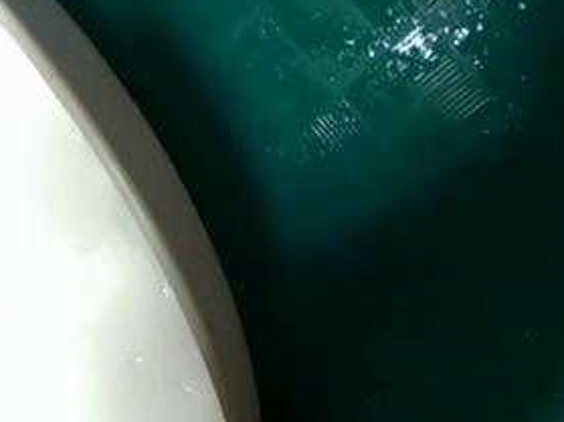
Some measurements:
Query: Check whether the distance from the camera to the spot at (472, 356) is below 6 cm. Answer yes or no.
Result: no
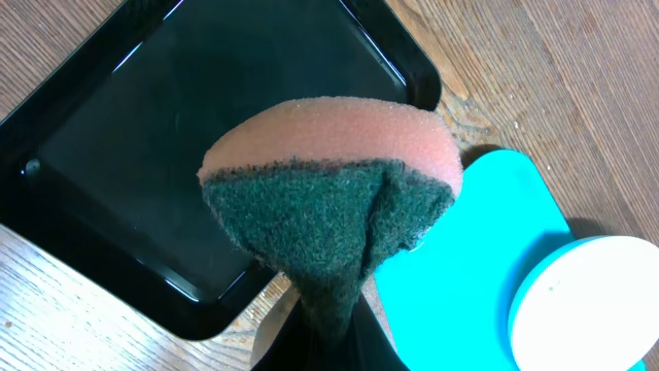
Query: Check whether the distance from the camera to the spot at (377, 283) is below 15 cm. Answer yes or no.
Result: no
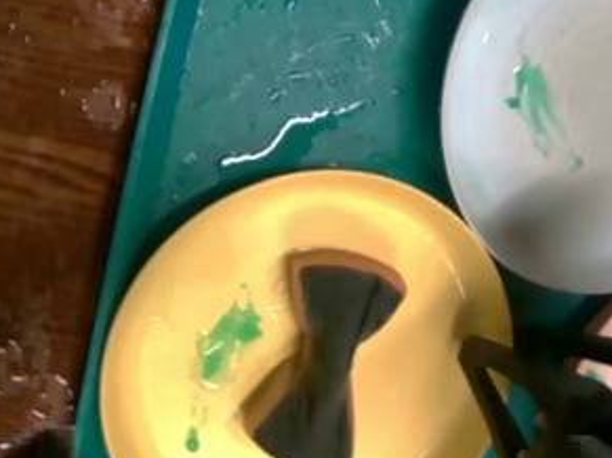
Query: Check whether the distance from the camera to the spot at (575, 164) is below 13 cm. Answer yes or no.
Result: no
